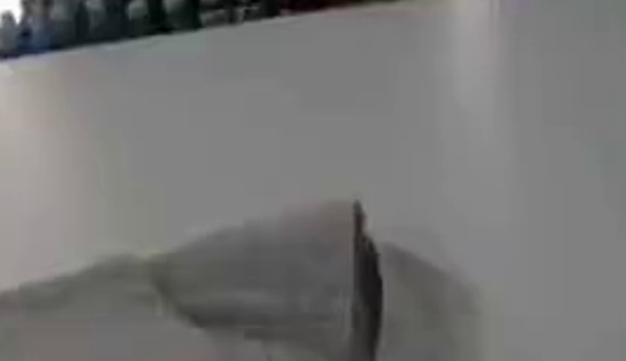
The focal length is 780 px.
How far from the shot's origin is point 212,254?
352mm

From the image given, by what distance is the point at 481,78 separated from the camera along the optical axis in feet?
1.662

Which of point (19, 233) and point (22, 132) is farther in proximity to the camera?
point (22, 132)

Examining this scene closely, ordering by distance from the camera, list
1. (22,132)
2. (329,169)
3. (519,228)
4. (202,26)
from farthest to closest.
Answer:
(202,26), (22,132), (329,169), (519,228)

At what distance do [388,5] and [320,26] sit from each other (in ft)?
0.184

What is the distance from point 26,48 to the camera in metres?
1.517

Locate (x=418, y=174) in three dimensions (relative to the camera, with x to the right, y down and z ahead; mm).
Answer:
(56, -2, 427)

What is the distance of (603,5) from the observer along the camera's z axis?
0.564 m

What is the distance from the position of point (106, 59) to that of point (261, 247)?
14.48 inches

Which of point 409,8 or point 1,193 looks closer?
point 1,193

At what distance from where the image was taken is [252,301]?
0.341m

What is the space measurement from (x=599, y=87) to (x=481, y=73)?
0.073 meters

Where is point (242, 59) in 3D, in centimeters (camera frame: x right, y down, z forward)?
(-5.5, -9.1, 60.1)

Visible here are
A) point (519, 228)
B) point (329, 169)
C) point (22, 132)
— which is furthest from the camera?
point (22, 132)

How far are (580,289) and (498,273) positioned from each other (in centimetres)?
3.5

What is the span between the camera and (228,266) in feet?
1.142

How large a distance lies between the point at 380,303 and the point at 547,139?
156mm

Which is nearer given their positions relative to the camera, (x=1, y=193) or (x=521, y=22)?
(x=1, y=193)

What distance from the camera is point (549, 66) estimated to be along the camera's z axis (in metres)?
0.503

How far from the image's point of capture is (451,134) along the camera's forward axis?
0.455m

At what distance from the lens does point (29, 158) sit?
0.527m

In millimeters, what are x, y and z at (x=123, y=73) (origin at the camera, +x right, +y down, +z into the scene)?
(-153, -85, 623)

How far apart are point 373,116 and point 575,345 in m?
0.218
